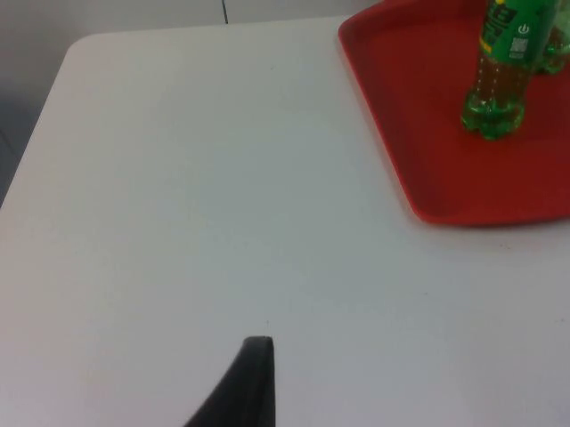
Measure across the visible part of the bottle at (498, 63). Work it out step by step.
Actual size ~ 4.9 cm
Edge pixels: (479, 58), (533, 72)
Apparent size = sqrt((533 - 479)**2 + (72 - 58)**2) = 56 px
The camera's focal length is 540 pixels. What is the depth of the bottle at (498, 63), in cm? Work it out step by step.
Distance = focal length * actual size / apparent size = 540 * 4.9 / 56 = 47.2 cm
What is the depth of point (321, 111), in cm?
60.8
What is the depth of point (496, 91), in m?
0.520
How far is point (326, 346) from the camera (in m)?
0.425
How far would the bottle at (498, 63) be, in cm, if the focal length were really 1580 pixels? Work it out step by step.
Distance = focal length * actual size / apparent size = 1580 * 4.9 / 56 = 138.3 cm
